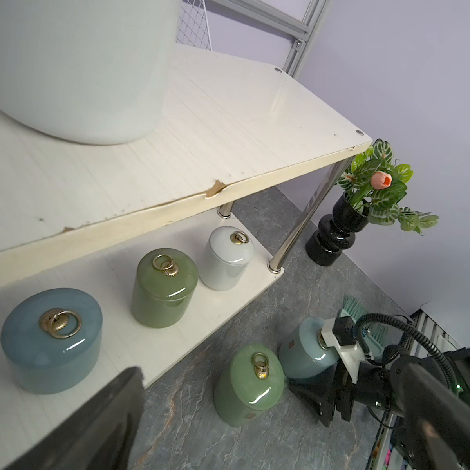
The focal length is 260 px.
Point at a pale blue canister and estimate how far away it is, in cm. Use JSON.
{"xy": [50, 338], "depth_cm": 23.4}
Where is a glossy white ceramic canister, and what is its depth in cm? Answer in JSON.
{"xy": [71, 62], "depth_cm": 9.7}
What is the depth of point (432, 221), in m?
0.52
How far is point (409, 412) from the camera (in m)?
0.09
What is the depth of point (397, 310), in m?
0.73
